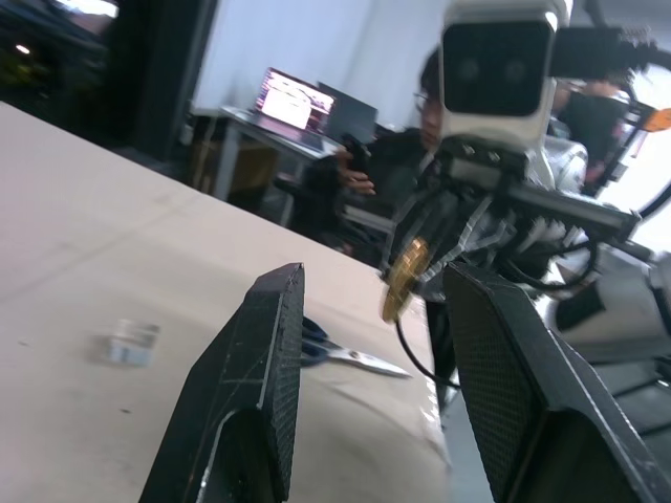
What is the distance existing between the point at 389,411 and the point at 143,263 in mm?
283

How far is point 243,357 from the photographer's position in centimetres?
6.6

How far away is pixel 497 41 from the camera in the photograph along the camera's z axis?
154 mm

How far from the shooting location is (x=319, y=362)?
0.394m

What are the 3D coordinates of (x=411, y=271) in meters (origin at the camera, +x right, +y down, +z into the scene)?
(0.018, 0.005, 0.101)

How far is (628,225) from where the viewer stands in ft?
0.499

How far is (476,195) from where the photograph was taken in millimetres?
164

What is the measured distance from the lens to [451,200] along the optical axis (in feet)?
0.528

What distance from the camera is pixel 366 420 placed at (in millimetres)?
355

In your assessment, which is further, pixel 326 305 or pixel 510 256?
pixel 326 305

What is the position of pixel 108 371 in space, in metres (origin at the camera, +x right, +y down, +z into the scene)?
(-0.161, 0.086, 0.293)

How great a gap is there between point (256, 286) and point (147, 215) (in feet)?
1.588

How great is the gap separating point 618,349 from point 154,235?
45.9 centimetres

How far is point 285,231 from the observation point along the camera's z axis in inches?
25.55

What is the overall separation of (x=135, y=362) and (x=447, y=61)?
0.288m

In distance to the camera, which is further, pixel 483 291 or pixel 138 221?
pixel 138 221

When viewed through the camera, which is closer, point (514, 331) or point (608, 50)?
point (514, 331)
